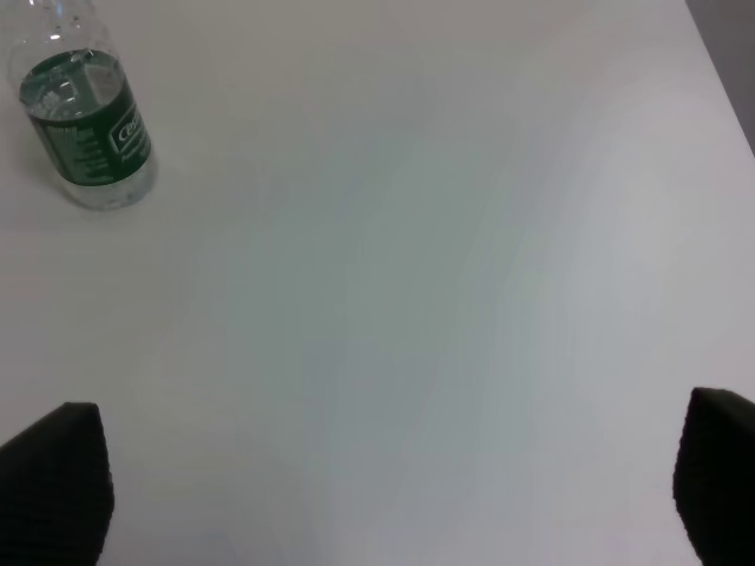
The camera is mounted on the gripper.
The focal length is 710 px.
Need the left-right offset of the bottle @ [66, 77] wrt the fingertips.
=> It's 164 mm to the left.
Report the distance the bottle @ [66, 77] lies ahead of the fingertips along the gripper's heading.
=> About 289 mm.
